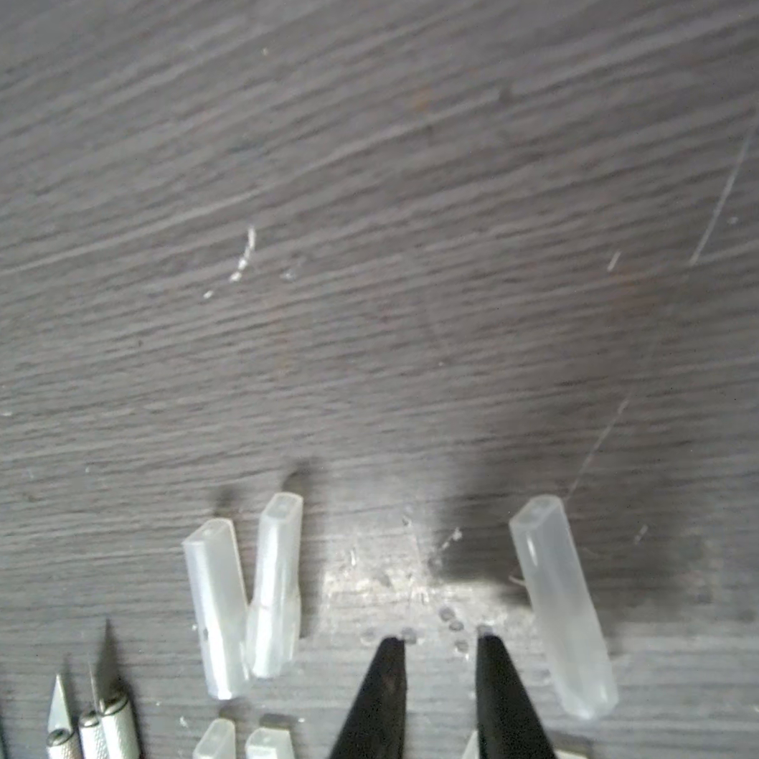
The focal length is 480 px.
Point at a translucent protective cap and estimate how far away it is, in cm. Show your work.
Location: (212, 552)
Edges: (206, 521), (236, 697)
Size in the image = sqrt((236 - 206)^2 + (697 - 521)^2) = 179 px
Physical size ≈ 4.7 cm
Distance from the camera = focal length * physical size / size in the image = 480 * 4.7 / 179 = 12.6 cm
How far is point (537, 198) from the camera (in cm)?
8.7
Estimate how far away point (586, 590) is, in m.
0.10
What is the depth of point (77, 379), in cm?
12.5
